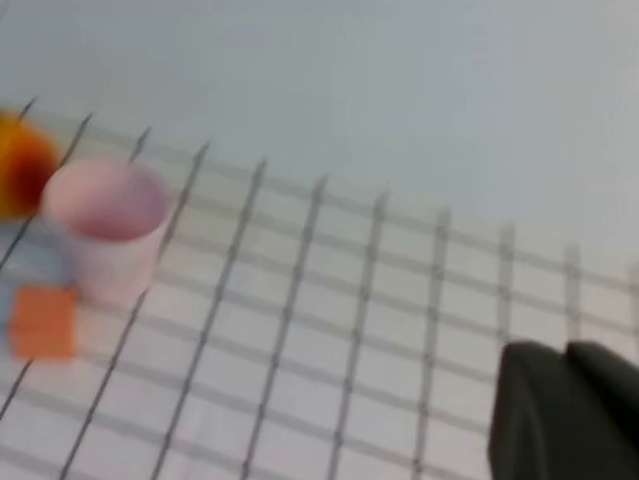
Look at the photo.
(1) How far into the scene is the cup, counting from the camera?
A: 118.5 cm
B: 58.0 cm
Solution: B
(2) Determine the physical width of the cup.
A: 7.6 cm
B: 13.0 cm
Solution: A
